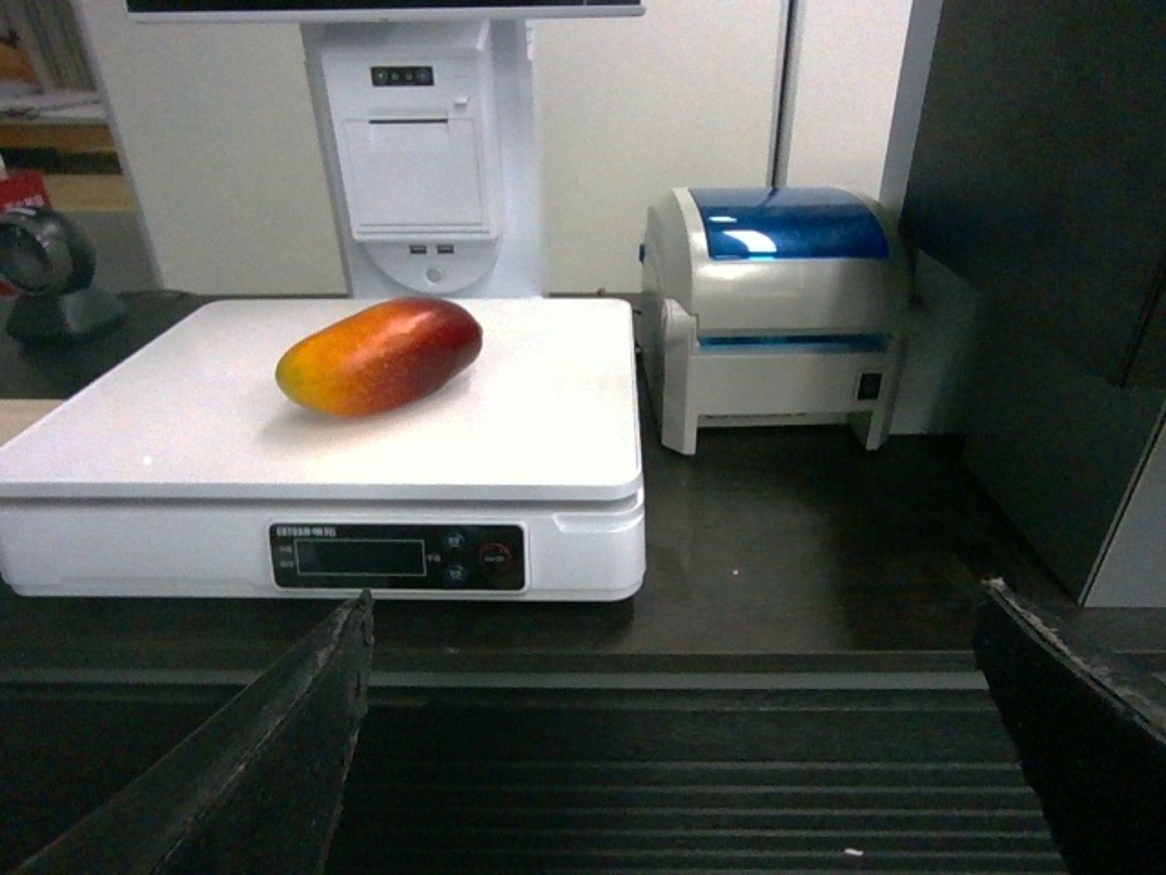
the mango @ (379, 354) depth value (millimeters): 402
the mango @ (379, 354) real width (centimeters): 5.6
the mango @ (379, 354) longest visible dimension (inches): 4.5
